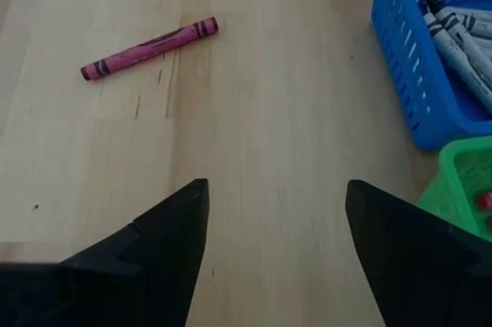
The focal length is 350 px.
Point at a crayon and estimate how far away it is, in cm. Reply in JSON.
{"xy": [148, 47], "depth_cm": 20.0}
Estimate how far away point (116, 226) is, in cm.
16.6
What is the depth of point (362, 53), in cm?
20.4
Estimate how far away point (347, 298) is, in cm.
15.5
